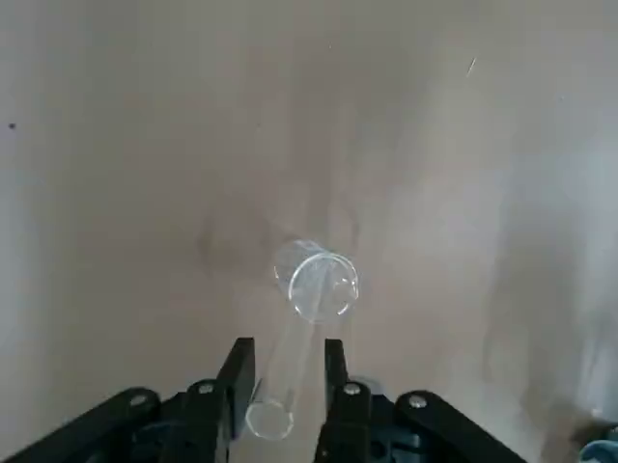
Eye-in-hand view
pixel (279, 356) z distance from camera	12.4 inches
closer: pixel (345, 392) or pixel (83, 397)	pixel (345, 392)
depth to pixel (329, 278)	12.1 inches
